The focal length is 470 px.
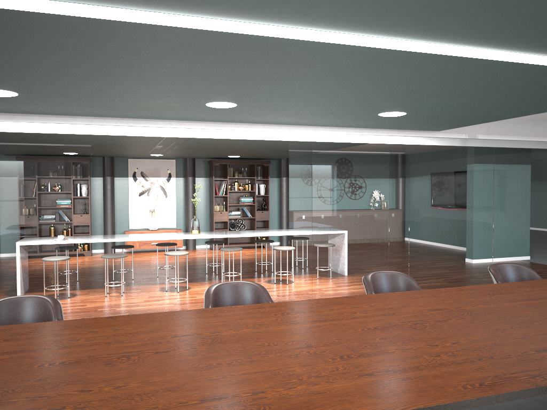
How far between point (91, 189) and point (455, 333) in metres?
3.61

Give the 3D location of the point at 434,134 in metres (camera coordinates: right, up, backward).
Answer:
(1.93, 0.85, -5.68)

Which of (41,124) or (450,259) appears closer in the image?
(41,124)

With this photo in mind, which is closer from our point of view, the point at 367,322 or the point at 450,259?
the point at 367,322

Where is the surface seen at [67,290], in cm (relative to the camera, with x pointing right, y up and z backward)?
(-197, -81, -452)

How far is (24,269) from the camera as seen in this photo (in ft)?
14.4

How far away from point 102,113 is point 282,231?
364 centimetres

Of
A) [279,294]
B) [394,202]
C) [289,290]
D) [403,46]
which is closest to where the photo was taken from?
[403,46]

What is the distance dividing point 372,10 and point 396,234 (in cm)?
416

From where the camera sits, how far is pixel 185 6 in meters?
1.75

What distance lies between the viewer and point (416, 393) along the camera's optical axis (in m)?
1.50

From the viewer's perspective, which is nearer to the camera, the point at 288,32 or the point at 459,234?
the point at 288,32

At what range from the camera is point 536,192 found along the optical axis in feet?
20.8

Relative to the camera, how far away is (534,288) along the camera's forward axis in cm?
307

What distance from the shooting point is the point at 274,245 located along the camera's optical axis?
11.3 metres

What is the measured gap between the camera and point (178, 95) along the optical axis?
3437mm

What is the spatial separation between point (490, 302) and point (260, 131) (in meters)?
3.04

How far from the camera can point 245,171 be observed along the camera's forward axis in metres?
10.8

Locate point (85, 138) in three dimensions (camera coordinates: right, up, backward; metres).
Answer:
(-1.80, 0.64, -4.53)

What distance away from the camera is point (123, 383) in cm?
159

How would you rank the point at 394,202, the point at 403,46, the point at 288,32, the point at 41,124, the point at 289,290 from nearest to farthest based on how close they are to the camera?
the point at 288,32 < the point at 403,46 < the point at 41,124 < the point at 289,290 < the point at 394,202

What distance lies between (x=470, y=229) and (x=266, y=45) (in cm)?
467

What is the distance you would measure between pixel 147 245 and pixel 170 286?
12.3ft
